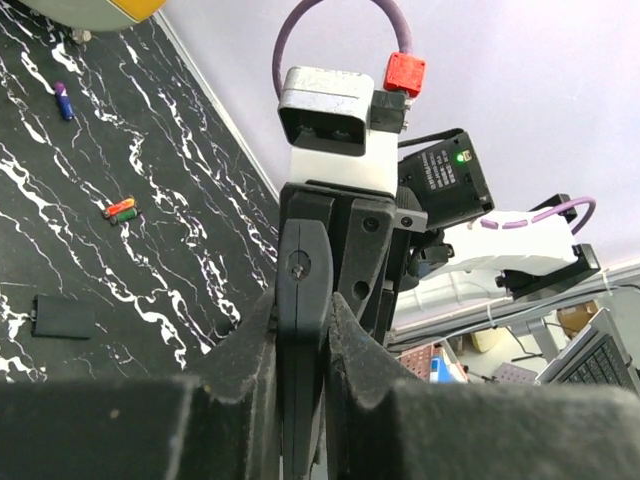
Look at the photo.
**Depth of the purple battery @ (x=64, y=100) from the viewer?**
As far as I can tell, the purple battery @ (x=64, y=100) is 49 cm from the camera.

**How much distance separates the camera from the spot at pixel (x=488, y=236)?**
The z-distance from the camera to the spot at pixel (x=488, y=236) is 42 cm.

**How far is the spot at pixel (x=218, y=235) located from the purple battery @ (x=64, y=100)?**
A string stretched from the spot at pixel (x=218, y=235) to the purple battery @ (x=64, y=100) would measure 26 cm.

**Of the spot at pixel (x=277, y=153) and the spot at pixel (x=173, y=295), is the latter farther from the camera?**
no

**How much greater is the camera distance to the spot at pixel (x=88, y=287) than to the spot at pixel (x=336, y=364)?**
Along the optical axis, the spot at pixel (x=88, y=287) lies beyond the spot at pixel (x=336, y=364) by 36 cm.

